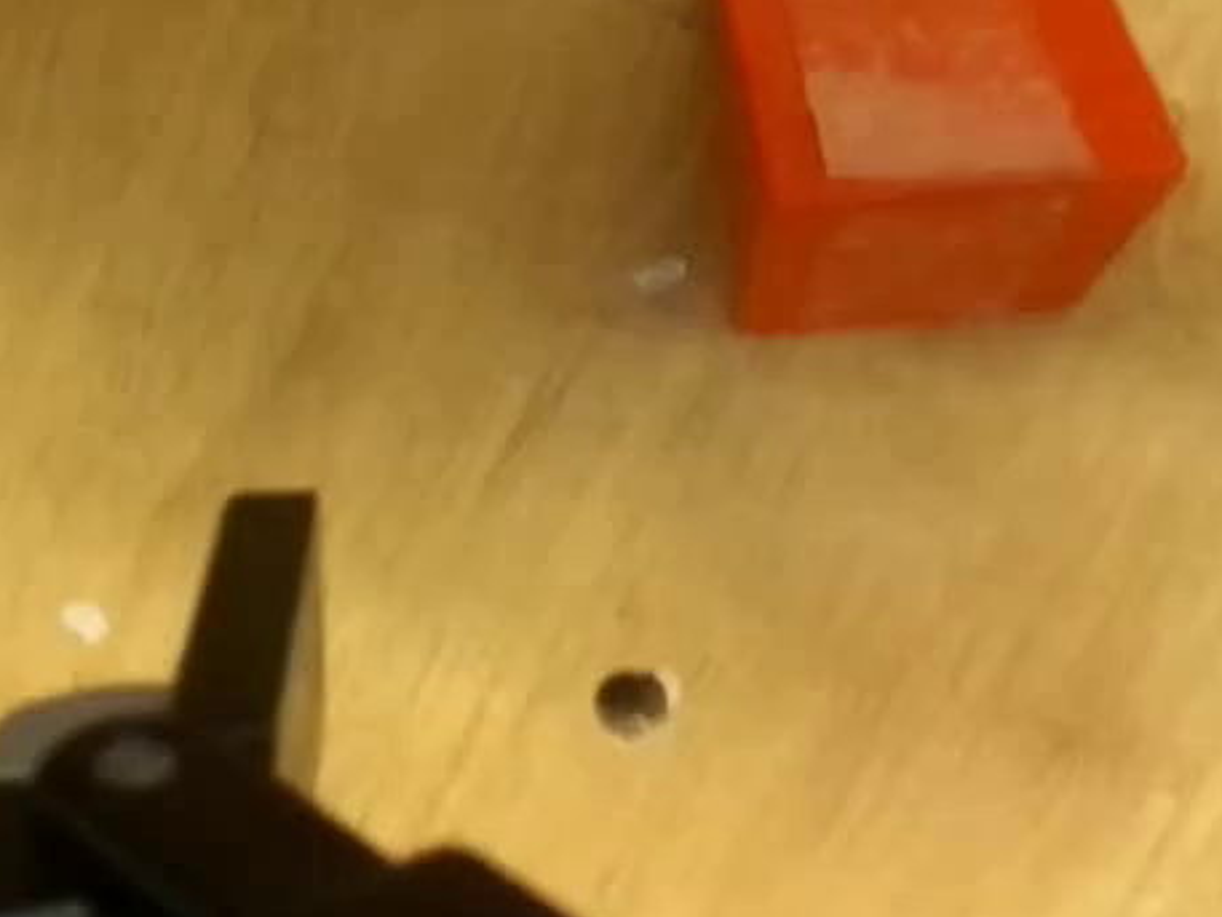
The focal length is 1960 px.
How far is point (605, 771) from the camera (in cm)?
24.7
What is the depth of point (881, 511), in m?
0.237
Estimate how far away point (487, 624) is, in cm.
24.1
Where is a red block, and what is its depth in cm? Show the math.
Pixel: (963, 156)
Edges: (740, 135), (1158, 100)
Size in the image = √((1158 − 740)² + (135 − 100)²) = 419 px
True size ≈ 4.0 cm
Distance = focal length × true size ÷ size in the image = 1960 × 4.0 ÷ 419 = 18.7 cm
